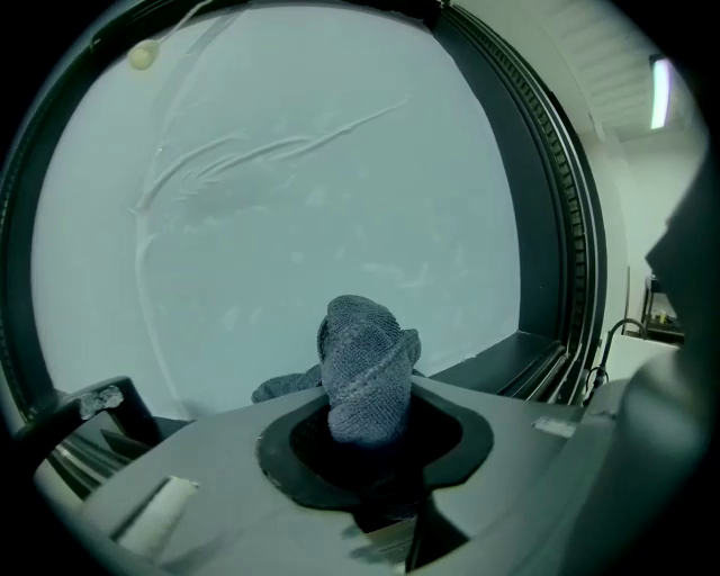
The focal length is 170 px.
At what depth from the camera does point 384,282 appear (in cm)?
12.4

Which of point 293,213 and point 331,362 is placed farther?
point 293,213

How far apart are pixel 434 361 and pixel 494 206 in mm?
186

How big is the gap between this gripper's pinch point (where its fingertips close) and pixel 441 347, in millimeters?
76

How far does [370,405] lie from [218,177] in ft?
0.531

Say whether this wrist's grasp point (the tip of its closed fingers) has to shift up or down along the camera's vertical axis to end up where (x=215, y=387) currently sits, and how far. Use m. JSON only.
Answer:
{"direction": "down", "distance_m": 0.021}

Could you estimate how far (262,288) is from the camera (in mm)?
100

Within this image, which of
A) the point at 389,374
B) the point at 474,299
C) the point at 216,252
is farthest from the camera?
the point at 474,299

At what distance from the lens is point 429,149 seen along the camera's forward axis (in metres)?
0.127

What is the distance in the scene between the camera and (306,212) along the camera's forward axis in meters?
0.104

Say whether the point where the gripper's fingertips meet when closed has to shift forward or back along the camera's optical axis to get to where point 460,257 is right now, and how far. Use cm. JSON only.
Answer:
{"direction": "forward", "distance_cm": 3.4}

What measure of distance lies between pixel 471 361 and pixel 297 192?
0.220 metres

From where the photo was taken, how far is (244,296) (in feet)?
0.318

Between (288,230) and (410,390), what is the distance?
0.116 metres

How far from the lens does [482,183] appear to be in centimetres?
14.9

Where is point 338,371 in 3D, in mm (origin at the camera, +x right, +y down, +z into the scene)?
(-10, 36, 69)

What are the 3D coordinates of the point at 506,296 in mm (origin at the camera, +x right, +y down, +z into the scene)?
(181, 10, 174)

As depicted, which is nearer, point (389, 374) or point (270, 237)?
point (389, 374)

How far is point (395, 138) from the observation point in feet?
0.382

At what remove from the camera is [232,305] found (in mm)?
95

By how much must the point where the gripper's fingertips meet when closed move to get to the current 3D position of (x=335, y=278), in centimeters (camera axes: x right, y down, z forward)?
(-2.5, -6.0, 0.3)

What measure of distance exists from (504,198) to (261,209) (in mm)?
264

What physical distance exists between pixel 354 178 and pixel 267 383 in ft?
0.530

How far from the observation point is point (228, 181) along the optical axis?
0.283 feet

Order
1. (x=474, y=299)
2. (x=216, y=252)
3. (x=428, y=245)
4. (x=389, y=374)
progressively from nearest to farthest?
(x=389, y=374) → (x=216, y=252) → (x=428, y=245) → (x=474, y=299)

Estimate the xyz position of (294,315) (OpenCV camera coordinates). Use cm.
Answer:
(-4.5, 1.8, 10.7)
